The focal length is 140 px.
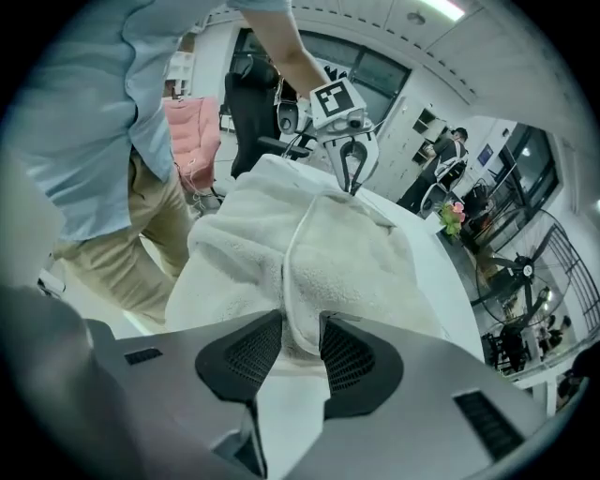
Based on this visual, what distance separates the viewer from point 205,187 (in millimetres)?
947

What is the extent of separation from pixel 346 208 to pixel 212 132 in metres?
1.170

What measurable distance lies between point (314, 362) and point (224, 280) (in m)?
0.124

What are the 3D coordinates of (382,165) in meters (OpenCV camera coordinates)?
(1.407, -1.318, 2.058)

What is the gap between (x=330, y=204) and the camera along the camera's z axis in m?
0.238

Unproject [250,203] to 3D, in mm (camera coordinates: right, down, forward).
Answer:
(-74, -57, 200)

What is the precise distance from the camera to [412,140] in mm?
1596

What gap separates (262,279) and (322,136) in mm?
263

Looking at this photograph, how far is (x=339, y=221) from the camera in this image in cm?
22.5

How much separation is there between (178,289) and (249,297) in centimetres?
7.2

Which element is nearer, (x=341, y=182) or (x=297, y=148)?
(x=341, y=182)

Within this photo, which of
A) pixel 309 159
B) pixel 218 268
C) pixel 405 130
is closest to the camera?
pixel 218 268

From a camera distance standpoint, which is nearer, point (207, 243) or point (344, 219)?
point (207, 243)

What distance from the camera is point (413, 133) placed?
59.88 inches

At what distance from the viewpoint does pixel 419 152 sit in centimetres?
167.5

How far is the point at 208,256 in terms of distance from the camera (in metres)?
0.145

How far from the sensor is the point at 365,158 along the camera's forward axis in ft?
0.696

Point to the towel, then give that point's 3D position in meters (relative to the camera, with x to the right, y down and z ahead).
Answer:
(323, 245), at (0.030, 0.004, 0.184)
